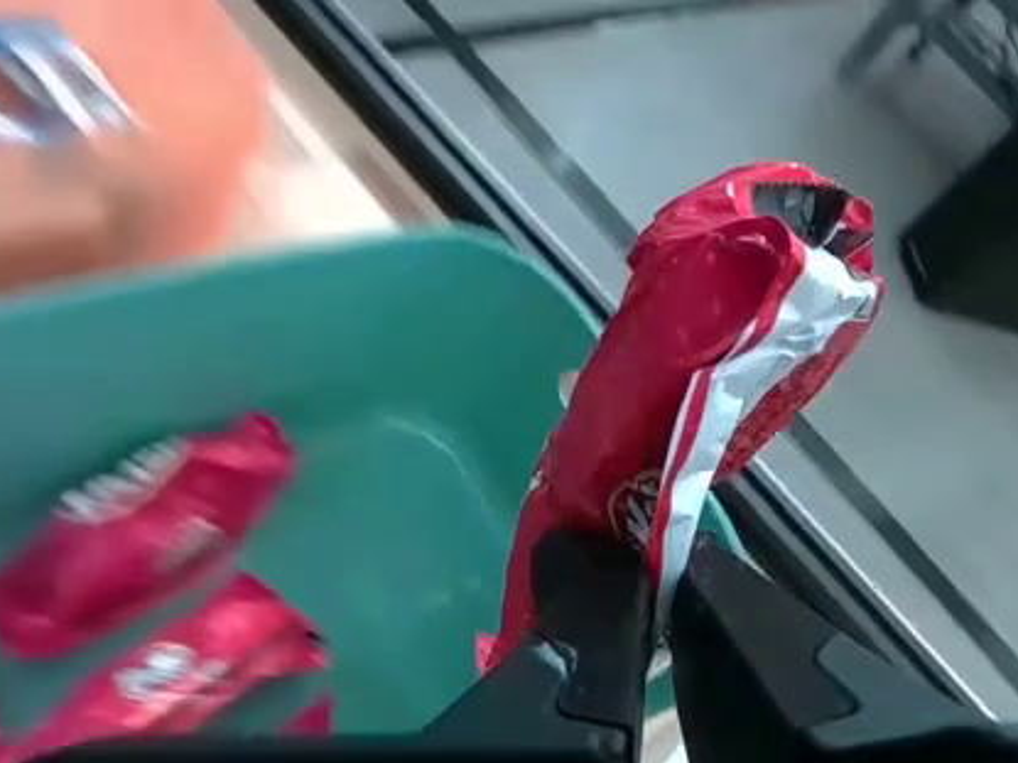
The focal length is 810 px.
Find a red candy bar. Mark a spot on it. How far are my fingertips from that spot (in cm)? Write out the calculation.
Where the fingertips would meet: pixel (673, 575), depth ≈ 10.9 cm
Red candy bar: pixel (153, 523), depth ≈ 20.7 cm
Forward = object depth − fingertip depth = 20.7 − 10.9 = 9.8 cm
Right of the fingertips ≈ -12.5 cm
Down from the fingertips ≈ 0.4 cm
Straight-line distance = √(forward² + right² + down²) = √(9.8² + (-12.5)² + 0.4²) = 15.9 cm
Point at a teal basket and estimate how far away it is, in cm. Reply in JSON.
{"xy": [398, 342], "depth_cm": 24.7}
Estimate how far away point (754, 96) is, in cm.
233.0
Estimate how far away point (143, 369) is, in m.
0.194
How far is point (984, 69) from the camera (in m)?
2.559
